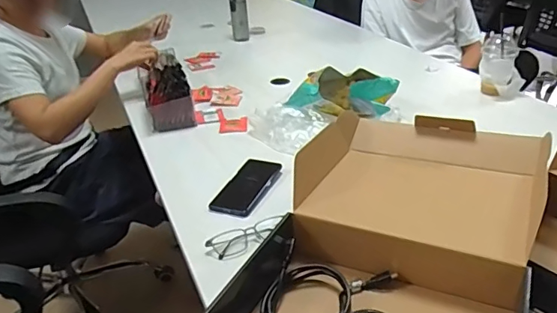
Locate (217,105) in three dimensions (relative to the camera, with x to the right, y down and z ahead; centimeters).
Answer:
(-15.3, -12.9, 124.3)

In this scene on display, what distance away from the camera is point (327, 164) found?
77.5 cm

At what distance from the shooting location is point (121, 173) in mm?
1365

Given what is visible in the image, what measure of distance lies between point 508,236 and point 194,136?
74.5cm

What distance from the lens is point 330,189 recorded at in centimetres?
72.6

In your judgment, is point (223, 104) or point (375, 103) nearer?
point (375, 103)

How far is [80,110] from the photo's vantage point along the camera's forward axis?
1.214 meters

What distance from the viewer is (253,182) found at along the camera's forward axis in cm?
88.2

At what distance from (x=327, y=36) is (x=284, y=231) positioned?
1.437 metres

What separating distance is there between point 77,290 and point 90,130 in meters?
0.548

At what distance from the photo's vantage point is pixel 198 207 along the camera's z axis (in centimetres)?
83.7

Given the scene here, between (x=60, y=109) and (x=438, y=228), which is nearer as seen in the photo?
(x=438, y=228)

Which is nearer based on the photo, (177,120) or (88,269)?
(177,120)

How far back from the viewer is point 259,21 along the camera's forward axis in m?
1.934

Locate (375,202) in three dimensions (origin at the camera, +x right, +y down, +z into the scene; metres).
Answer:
(0.151, 0.071, 0.690)

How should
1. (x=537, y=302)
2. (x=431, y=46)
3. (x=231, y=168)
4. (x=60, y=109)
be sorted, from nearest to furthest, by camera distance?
(x=537, y=302) → (x=231, y=168) → (x=60, y=109) → (x=431, y=46)

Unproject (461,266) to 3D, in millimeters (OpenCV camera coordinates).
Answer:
(242, 146, 576)

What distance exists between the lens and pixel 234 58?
5.403ft

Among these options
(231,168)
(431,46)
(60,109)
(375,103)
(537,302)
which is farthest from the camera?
(431,46)

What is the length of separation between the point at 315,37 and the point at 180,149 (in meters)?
1.095

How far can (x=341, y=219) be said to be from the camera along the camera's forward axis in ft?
2.169

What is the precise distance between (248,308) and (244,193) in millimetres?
274

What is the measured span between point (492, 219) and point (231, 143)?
23.96 inches
